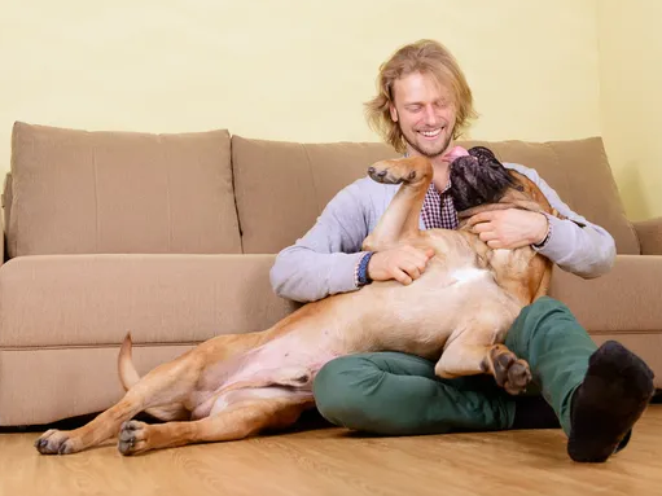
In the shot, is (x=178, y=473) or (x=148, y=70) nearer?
(x=178, y=473)

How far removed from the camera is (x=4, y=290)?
2498 millimetres

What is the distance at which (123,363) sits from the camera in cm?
224

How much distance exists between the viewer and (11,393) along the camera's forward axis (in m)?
2.47

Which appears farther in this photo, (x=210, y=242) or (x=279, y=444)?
(x=210, y=242)

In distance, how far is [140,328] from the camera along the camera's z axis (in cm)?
254

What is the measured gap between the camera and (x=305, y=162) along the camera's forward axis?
340 cm

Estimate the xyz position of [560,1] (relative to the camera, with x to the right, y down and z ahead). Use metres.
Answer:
(1.06, -1.14, 4.30)

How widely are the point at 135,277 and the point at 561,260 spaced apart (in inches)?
45.3

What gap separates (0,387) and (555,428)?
56.2 inches

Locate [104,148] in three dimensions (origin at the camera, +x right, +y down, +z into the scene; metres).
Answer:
(-0.78, -0.34, 3.21)

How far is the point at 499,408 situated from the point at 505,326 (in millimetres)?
201

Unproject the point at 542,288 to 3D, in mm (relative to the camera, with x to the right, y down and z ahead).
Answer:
(501, 95, 2205)

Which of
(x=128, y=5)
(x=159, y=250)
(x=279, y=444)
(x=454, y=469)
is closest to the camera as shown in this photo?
(x=454, y=469)

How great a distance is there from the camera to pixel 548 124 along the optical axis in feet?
14.0

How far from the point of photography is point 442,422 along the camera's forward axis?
206 centimetres

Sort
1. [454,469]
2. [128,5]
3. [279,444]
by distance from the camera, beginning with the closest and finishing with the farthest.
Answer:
[454,469]
[279,444]
[128,5]

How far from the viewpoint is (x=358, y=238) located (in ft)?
8.08

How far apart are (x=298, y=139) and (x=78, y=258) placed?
1527 mm

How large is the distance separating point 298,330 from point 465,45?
2.35m

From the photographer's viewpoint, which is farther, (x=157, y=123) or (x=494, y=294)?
(x=157, y=123)

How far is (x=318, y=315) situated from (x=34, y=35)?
207 cm

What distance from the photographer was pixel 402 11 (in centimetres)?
409
